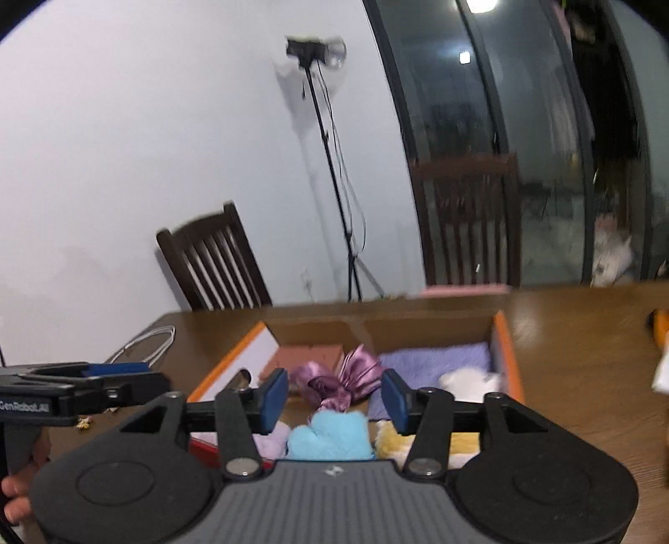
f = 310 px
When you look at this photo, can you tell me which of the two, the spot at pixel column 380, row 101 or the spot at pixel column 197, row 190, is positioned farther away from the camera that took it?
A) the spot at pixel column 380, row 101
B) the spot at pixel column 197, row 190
A) the spot at pixel column 380, row 101
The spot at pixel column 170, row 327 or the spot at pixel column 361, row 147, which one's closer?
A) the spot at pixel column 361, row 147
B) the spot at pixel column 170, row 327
B) the spot at pixel column 170, row 327
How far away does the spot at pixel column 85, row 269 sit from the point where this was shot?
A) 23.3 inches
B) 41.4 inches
A) 23.3 inches
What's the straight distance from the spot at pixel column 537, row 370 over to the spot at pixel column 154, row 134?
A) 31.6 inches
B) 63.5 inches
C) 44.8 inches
C) 44.8 inches
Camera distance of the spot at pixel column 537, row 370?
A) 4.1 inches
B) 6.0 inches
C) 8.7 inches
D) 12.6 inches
D) 12.6 inches
